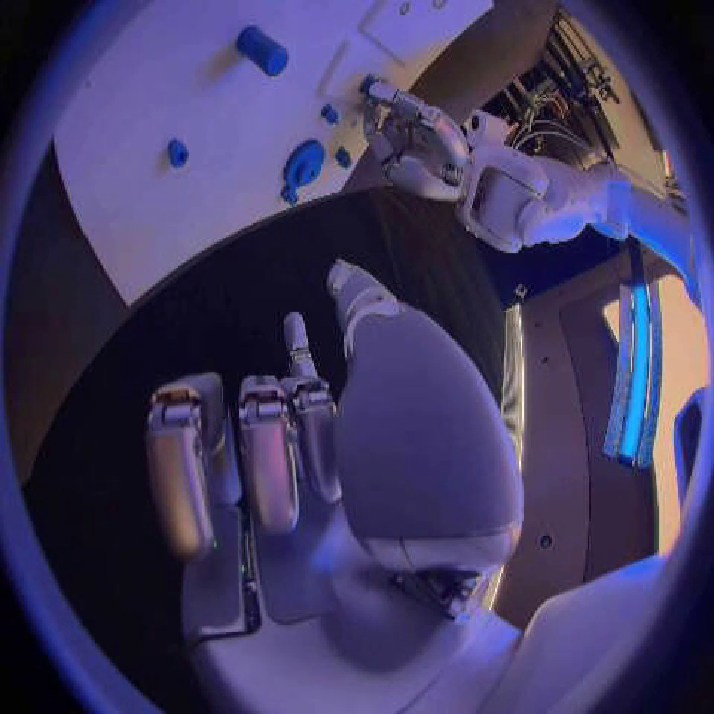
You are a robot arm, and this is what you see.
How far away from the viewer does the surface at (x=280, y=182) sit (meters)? About 0.214 meters.
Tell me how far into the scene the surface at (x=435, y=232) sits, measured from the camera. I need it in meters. About 1.405 meters.
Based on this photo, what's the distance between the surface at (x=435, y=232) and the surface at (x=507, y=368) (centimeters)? About 128.3 centimeters.
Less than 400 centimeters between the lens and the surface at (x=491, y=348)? Yep.
